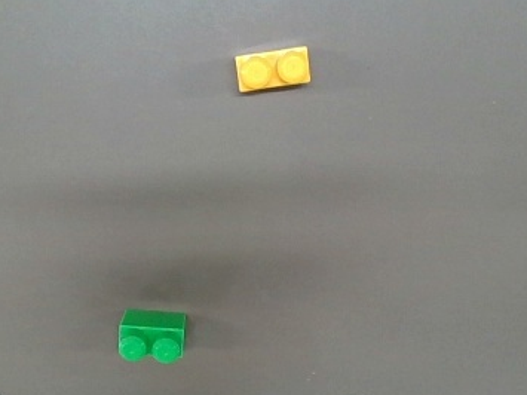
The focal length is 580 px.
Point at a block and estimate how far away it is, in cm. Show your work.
Location: (273, 70)
Endpoints: (237, 75), (309, 64)
Span in the image = sqrt((309 - 237)^2 + (75 - 64)^2) = 73 px
Real span ≈ 6.2 cm
Distance from the camera = focal length * real span / span in the image = 580 * 6.2 / 73 = 49.3 cm
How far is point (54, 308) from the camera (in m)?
0.591
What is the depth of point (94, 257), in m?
0.577
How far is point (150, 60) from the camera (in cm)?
53.0
